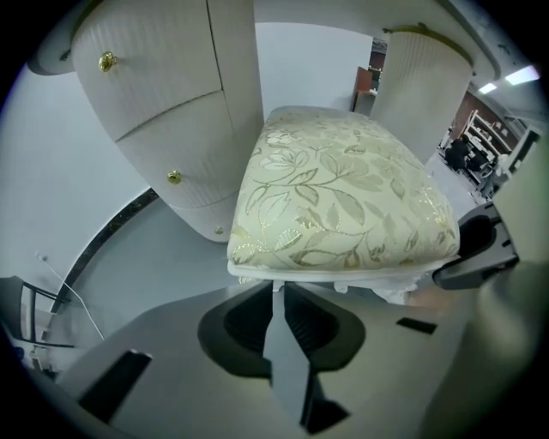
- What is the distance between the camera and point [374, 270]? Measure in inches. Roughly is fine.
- I'd say 4 inches.
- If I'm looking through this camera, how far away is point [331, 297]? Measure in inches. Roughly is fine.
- Point [331, 297] sits about 3 inches away.
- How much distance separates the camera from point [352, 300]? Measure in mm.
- Maybe 64 millimetres.
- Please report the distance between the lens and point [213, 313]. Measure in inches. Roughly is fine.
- Its depth is about 2 inches.
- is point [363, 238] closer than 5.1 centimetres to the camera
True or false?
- false
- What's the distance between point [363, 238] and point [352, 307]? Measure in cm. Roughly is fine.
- Roughly 6 centimetres in a straight line.
